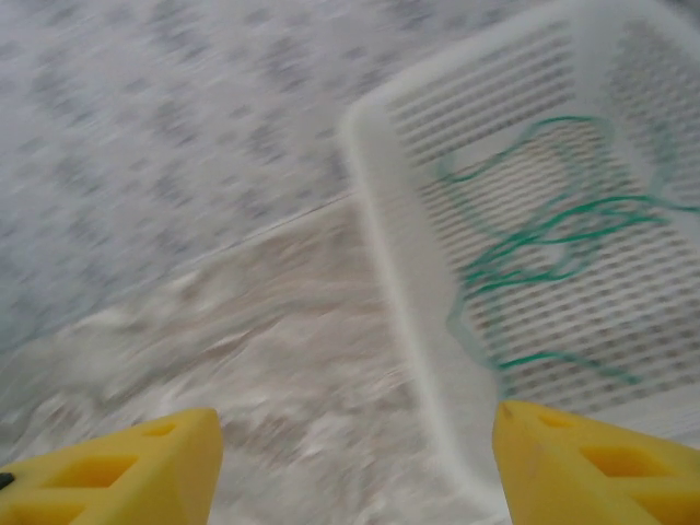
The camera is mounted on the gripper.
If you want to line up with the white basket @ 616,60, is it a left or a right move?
Right, no doubt.
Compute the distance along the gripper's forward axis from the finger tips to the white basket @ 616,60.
Approximately 33.6 cm.
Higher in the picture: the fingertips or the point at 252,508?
The fingertips are higher in the picture.
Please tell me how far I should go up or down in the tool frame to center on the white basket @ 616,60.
Moving 7.4 cm up aligns it.
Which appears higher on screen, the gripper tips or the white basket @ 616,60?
In the photo, the white basket @ 616,60 appears higher than the gripper tips.
